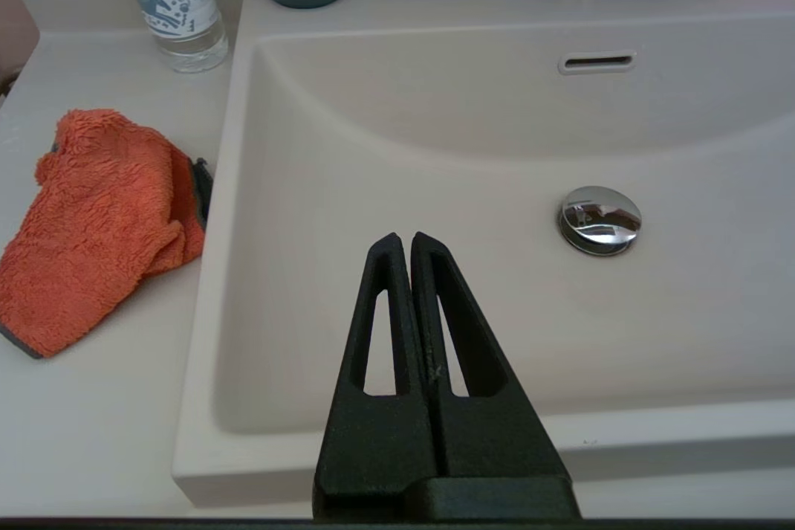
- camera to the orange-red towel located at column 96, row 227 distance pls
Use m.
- 0.295 m
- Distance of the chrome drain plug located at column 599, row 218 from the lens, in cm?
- 41.8 cm
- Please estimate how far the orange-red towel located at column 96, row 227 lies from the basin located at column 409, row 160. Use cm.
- 27.7 cm
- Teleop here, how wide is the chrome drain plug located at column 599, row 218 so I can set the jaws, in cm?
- 6.7 cm
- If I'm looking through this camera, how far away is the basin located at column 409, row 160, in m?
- 0.462 m
